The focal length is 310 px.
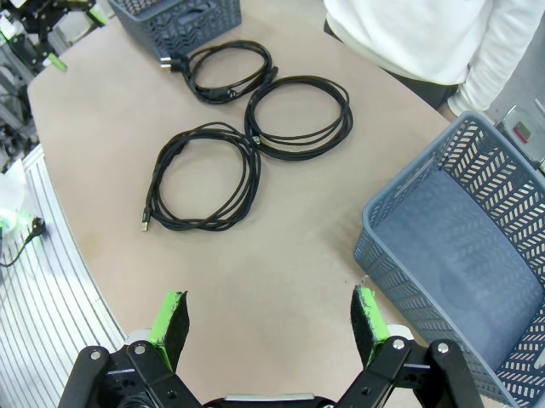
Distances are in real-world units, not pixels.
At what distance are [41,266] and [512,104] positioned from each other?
182.9cm

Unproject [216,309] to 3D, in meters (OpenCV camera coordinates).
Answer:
(-0.071, 0.126, 0.375)

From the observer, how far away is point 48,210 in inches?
24.32

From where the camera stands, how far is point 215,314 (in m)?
0.37

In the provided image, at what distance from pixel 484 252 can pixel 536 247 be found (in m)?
0.09

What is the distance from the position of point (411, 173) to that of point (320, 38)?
0.39 meters

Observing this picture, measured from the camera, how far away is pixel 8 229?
0.58 m

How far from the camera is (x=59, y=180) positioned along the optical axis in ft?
1.55

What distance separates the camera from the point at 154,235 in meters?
0.42

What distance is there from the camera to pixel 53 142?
509mm

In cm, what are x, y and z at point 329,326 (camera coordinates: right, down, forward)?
(7.0, 14.2, 35.6)

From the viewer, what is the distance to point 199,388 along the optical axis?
339 mm

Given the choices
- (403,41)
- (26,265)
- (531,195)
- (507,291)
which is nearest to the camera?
(531,195)

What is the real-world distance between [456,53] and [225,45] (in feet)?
1.37

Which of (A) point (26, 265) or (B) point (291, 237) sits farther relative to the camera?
(A) point (26, 265)

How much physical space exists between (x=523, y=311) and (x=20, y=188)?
3.621 ft

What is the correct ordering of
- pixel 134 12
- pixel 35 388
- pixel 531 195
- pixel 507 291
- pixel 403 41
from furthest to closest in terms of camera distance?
pixel 134 12 > pixel 35 388 > pixel 403 41 > pixel 507 291 > pixel 531 195

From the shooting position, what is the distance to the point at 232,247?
1.321 ft

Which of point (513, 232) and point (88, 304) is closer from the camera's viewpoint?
point (513, 232)

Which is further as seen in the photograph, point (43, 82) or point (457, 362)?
point (43, 82)

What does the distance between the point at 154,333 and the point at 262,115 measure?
1.393 feet

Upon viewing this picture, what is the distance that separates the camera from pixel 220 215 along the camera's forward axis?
16.04 inches

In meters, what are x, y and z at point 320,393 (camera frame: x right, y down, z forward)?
(0.058, 0.222, 0.327)
